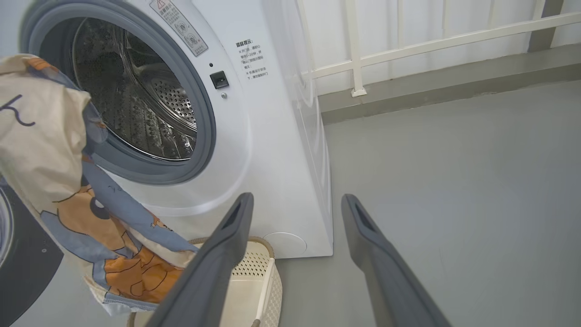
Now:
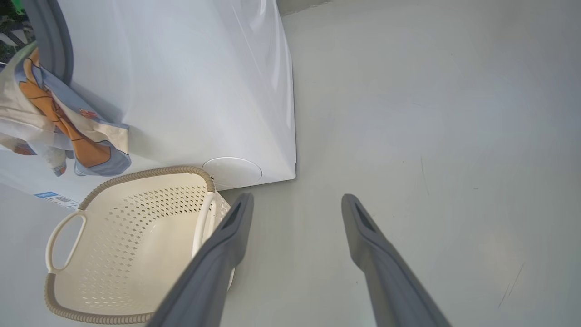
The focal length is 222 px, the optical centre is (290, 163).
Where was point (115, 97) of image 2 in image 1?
[224, 184]
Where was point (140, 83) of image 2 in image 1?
[246, 179]
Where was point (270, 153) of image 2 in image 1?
[316, 231]
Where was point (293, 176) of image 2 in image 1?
[331, 253]
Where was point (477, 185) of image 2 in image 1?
[489, 274]
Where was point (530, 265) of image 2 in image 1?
out of view
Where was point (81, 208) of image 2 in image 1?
hidden
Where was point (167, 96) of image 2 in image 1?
[258, 188]
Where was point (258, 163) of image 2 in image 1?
[305, 239]
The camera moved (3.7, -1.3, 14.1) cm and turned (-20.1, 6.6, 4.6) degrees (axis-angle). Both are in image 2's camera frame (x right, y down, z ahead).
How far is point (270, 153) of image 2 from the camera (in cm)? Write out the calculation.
Match in image 1: (316, 231)
Lens distortion: small
Without the rotation = (316, 231) rotated by (20.1, -6.6, -4.6) degrees = (292, 150)
Parallax in x = 292 - 270 = 22 px
Pixels from centre = 292 - 290 = 2 px
Depth = (focal length * move right - pixels from centre * move ahead) / parallax = (222 * 3.7 - 2 * 14.1) / 22 = (821.4 - 28.2) / 22 = 793.2 / 22 = 36.1 cm
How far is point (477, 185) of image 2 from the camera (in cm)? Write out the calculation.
Match in image 1: (489, 274)
Lens distortion: too large to triangulate
Estimated depth ≈ 35.2 cm
